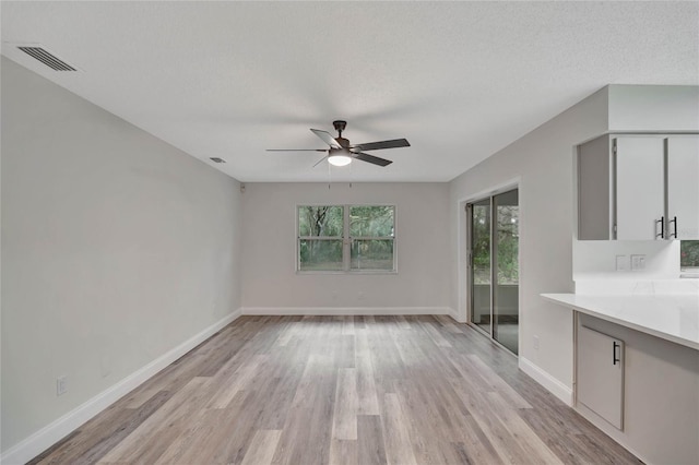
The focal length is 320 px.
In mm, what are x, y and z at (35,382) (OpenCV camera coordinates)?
(-2071, 991, 2141)

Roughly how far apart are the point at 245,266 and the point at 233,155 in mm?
2613

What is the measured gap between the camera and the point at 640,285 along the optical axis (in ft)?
8.80

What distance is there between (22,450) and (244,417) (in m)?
1.34

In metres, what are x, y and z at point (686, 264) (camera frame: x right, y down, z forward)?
(2.92, 0.28, 2.81)

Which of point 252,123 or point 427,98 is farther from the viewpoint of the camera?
point 252,123

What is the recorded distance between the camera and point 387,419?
2.56 metres

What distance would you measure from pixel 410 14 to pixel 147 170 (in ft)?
9.91

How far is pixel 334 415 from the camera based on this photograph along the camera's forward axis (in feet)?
8.63

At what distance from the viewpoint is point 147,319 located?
3.38 metres

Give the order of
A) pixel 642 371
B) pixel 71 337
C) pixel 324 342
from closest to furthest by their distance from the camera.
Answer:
pixel 642 371 < pixel 71 337 < pixel 324 342

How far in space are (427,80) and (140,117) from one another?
2554mm

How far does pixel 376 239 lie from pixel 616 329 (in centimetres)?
433

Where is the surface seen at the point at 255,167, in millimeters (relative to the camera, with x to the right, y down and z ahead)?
(-1448, -996, 4973)

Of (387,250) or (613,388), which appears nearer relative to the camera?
(613,388)

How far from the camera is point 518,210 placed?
12.6 feet

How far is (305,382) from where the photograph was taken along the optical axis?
3.25 metres

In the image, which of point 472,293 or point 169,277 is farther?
point 472,293

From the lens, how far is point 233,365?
12.2 feet

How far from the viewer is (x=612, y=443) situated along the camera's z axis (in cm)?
224

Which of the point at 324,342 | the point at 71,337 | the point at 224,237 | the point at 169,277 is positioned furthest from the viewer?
the point at 224,237

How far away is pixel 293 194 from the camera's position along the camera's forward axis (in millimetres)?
6273

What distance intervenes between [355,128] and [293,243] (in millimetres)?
3493
